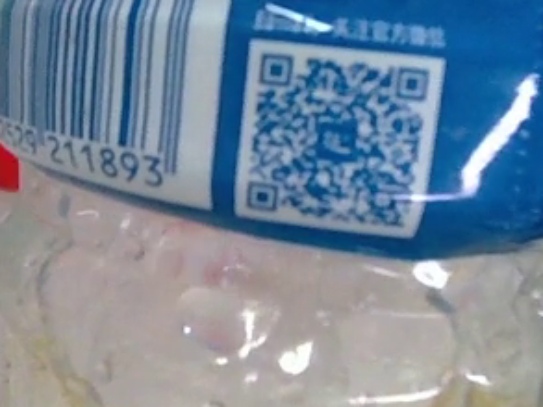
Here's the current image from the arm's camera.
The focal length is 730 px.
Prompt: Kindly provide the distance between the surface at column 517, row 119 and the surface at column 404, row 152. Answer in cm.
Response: The surface at column 517, row 119 and the surface at column 404, row 152 are 0.9 centimeters apart.

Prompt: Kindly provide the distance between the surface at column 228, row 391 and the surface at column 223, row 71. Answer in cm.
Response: The surface at column 228, row 391 and the surface at column 223, row 71 are 2.7 centimeters apart.

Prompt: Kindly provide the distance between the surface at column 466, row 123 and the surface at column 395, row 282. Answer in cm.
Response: The surface at column 466, row 123 and the surface at column 395, row 282 are 1.5 centimeters apart.

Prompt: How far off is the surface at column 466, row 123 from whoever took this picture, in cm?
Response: Looking through the camera, the surface at column 466, row 123 is about 5.8 centimeters away.

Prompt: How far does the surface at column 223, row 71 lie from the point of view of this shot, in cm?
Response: The surface at column 223, row 71 has a depth from the camera of 5.8 centimeters.

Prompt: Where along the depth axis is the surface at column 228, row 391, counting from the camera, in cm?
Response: The camera depth at the surface at column 228, row 391 is 6.2 centimeters.

